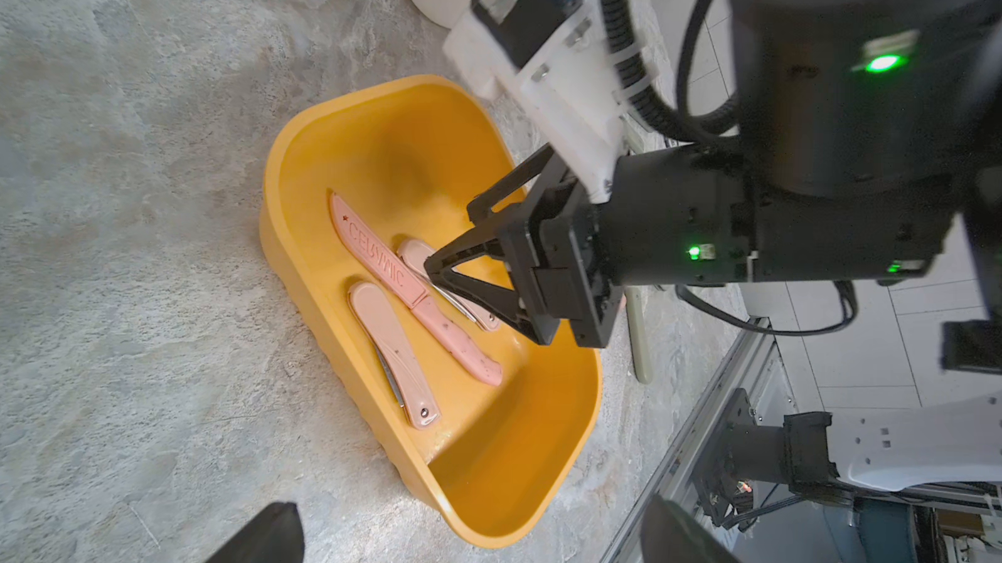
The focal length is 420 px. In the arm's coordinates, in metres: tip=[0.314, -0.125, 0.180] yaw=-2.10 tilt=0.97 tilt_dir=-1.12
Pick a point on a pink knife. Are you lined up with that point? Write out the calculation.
Pink knife: at (360, 238)
Spot straight below the gripper: (272, 455)
Offset right in the image ≈ 0.034 m
Offset up in the image ≈ 0.117 m
Image right, in the arm's axes = (cos(yaw), sin(yaw)) = (cos(-2.10), sin(-2.10)) = (-0.505, -0.863)
Image up, in the arm's axes = (-sin(yaw), cos(yaw)) = (0.863, -0.505)
Move = offset right · image right + offset up · image up = 0.034 · (-0.505, -0.863) + 0.117 · (0.863, -0.505) = (0.084, -0.088) m
Target = tip + move = (0.314, -0.125) + (0.084, -0.088) = (0.398, -0.213) m
Distance to move = √(0.084² + (-0.088)²) = 0.122 m
Lined up (within 0.02 m)? 0.122 ≥ 0.02, so no
